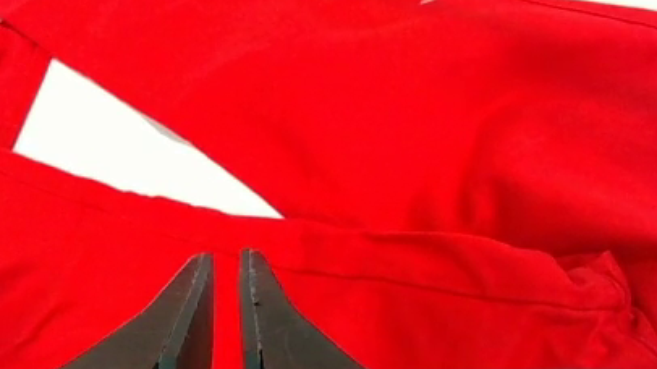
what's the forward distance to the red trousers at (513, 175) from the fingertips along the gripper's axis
roughly 15.1 centimeters

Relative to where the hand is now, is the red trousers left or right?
right

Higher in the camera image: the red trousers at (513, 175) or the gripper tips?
the red trousers at (513, 175)

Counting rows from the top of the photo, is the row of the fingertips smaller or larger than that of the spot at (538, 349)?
smaller

